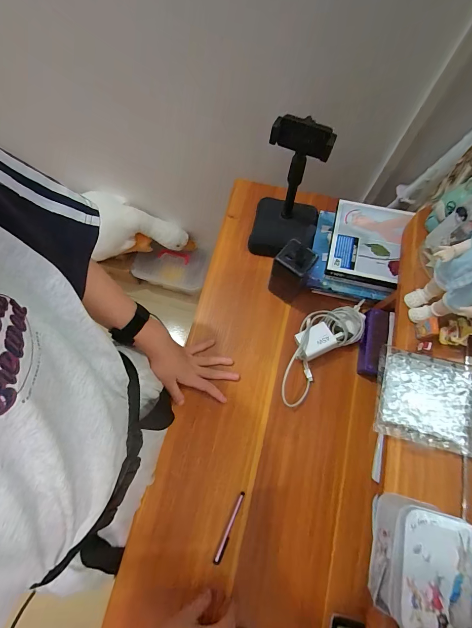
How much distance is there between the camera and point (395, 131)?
554 mm

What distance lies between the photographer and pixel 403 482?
37.1 cm

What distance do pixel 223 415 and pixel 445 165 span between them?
631 mm

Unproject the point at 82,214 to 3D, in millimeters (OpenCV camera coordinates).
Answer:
(-160, -104, 309)

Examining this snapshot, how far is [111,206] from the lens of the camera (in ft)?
3.551

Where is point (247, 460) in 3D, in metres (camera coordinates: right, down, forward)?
(0.018, 0.238, 0.480)

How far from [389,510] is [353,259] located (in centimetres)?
35.2

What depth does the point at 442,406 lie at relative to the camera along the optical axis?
1.213 feet

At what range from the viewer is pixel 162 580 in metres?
0.419

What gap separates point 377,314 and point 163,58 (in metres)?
0.464

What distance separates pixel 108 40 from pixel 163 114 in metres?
0.114

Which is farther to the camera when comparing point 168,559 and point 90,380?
point 168,559

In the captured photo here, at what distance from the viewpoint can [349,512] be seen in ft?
1.518

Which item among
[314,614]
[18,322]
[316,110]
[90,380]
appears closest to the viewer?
[18,322]

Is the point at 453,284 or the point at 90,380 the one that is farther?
the point at 453,284

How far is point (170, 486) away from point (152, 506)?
0.126 ft

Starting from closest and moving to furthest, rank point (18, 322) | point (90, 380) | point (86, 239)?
point (18, 322)
point (90, 380)
point (86, 239)

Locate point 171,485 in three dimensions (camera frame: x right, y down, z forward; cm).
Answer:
(-10.2, 27.5, 47.4)

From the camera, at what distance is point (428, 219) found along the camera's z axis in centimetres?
45.6

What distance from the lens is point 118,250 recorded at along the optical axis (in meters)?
1.166

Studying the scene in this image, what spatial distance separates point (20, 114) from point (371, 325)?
2.648 feet

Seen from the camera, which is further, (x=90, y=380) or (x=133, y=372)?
(x=133, y=372)

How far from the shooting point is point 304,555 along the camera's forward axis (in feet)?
1.479
